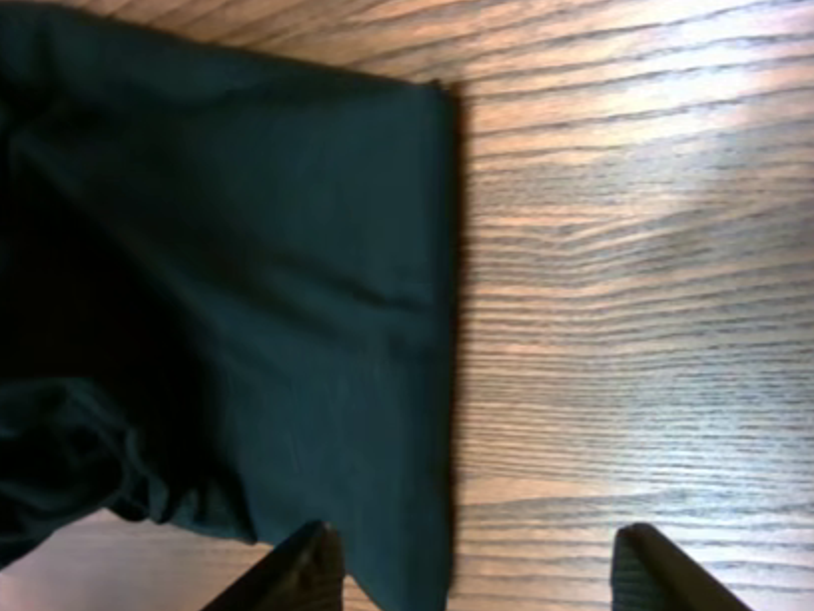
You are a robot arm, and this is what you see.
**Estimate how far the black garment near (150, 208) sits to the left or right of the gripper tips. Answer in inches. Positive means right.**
-4.7

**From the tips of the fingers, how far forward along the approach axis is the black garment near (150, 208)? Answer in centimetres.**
15.5

